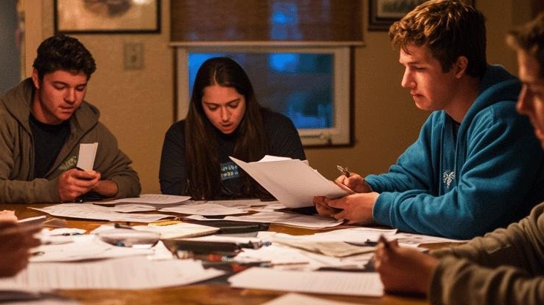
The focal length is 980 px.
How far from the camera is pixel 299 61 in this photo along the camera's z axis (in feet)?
17.4

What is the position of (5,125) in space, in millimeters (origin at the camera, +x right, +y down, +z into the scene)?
(-960, -98, 3466)

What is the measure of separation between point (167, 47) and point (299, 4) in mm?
747

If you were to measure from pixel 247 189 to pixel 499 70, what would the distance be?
113cm

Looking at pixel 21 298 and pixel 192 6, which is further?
pixel 192 6

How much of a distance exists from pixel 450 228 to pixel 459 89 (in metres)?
0.43

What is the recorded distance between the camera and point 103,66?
5.01 metres

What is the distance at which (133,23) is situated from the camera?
198 inches

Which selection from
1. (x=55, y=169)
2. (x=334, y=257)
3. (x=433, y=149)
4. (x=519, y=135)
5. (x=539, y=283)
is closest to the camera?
(x=539, y=283)

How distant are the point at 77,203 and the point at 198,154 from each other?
0.66 meters

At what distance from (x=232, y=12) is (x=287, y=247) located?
10.5 feet

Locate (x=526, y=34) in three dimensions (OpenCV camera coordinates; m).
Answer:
(0.40, -0.19, 1.60)

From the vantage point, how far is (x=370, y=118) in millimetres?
5344

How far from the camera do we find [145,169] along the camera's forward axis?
5.13 meters

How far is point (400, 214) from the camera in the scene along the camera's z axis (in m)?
2.50

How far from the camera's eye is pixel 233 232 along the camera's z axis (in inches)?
94.1

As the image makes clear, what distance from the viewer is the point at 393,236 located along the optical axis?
2413mm

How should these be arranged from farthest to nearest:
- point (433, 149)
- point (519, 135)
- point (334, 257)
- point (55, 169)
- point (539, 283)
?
point (55, 169) → point (433, 149) → point (519, 135) → point (334, 257) → point (539, 283)

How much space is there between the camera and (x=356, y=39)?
530 cm

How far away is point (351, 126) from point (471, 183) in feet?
9.64

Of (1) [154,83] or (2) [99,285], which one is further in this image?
(1) [154,83]

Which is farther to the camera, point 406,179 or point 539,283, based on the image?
point 406,179

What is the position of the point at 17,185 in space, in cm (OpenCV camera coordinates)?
(-84, 11, 319)
